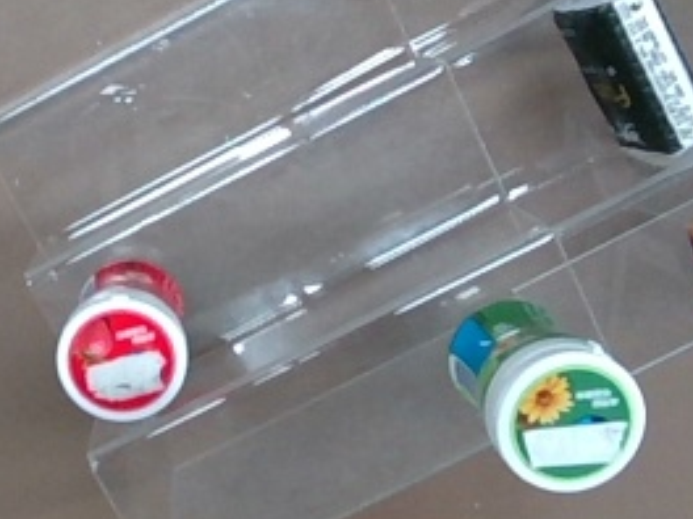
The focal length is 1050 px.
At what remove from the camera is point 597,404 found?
371mm

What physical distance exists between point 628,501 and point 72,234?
0.36 metres

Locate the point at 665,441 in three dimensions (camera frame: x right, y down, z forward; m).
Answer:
(0.183, 0.106, 0.646)

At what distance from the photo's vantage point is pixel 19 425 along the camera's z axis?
1.940 feet

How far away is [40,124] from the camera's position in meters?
0.56

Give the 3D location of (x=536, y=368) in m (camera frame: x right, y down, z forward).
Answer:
(0.063, 0.037, 0.367)

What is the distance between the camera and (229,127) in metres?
0.57

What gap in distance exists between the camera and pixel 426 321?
1.839 feet

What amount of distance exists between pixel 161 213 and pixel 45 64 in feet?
0.34

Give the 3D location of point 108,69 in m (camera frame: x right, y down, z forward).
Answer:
(-0.129, -0.104, 0.554)

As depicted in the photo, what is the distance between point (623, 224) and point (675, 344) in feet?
0.28

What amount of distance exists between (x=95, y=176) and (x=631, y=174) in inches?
11.52

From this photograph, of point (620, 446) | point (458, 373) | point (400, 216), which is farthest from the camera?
point (400, 216)

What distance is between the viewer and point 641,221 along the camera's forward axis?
0.56 meters

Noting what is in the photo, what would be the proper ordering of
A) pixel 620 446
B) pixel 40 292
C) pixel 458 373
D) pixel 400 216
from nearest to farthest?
pixel 620 446 → pixel 458 373 → pixel 40 292 → pixel 400 216

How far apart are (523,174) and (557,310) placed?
117 mm

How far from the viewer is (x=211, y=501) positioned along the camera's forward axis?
0.52 metres

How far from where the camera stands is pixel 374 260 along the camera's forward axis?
1.961 feet

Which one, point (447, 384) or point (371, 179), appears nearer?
point (447, 384)

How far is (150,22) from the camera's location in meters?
0.55

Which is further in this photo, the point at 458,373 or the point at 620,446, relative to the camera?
the point at 458,373

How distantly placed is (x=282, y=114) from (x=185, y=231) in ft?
0.28

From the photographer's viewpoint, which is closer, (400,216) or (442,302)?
(442,302)
